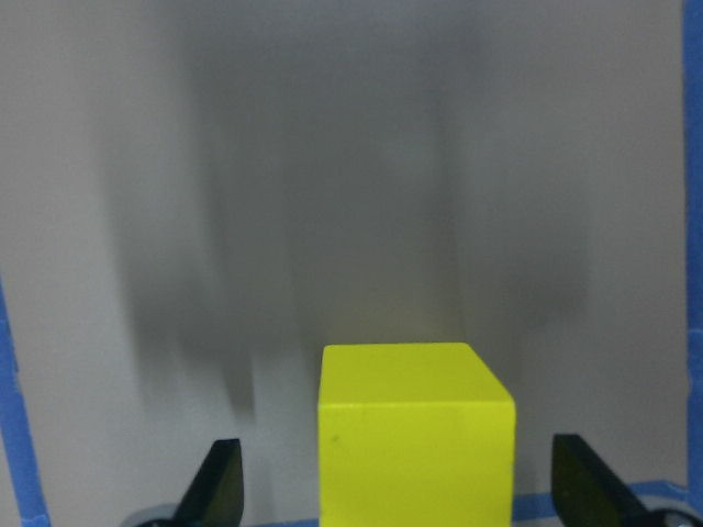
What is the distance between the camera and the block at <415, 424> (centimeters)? About 12.8 centimeters.
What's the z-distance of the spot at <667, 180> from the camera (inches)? About 6.8 inches.
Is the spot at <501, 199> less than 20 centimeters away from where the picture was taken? Yes.
